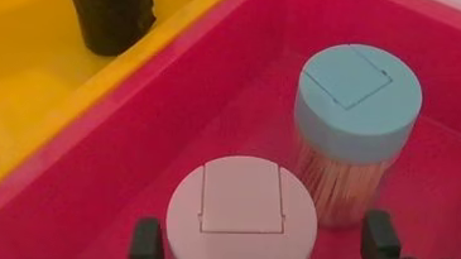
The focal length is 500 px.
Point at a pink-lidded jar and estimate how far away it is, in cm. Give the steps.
Pixel: (240, 217)
Endpoints: (173, 252), (314, 237)
Size in the image = sqrt((314 - 173)**2 + (252 - 237)**2) = 142 px
Physical size ~ 4.5 cm
Distance = focal length * physical size / size in the image = 500 * 4.5 / 142 = 15.8 cm
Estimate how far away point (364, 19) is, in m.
0.28
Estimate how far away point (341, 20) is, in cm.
29.2
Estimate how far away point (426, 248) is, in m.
0.25
